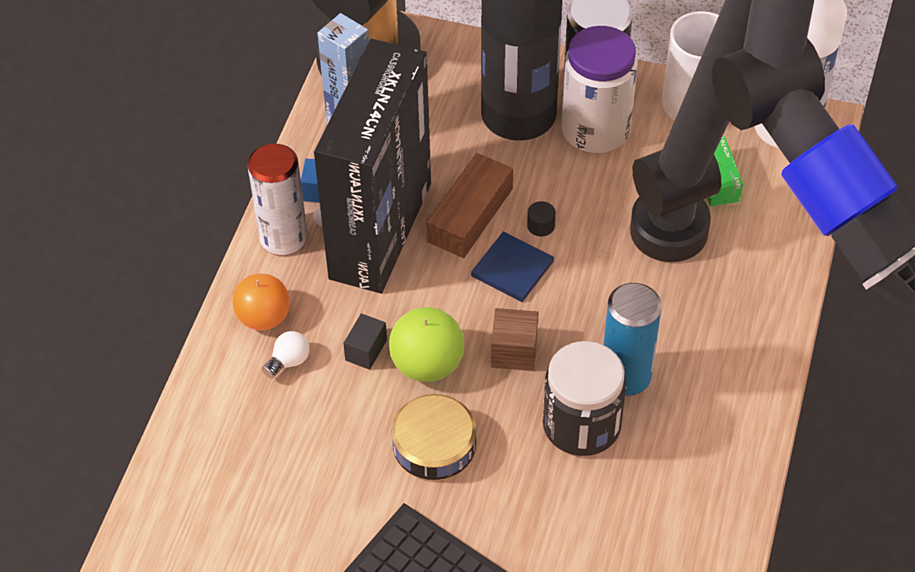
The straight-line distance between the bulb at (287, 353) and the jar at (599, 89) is 0.45 m.
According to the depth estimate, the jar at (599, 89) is 1.95 m from the camera.
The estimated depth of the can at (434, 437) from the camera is 1.78 m.
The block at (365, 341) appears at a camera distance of 1.85 m.
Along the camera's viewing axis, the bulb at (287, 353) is 1.85 m out.
